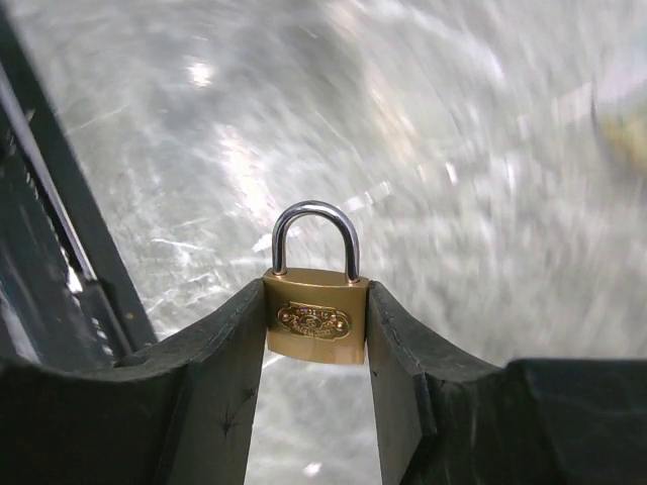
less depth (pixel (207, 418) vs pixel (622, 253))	pixel (207, 418)
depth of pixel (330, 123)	28 cm
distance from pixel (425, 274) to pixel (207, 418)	23 cm
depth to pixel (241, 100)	29 cm
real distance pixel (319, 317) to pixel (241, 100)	21 cm
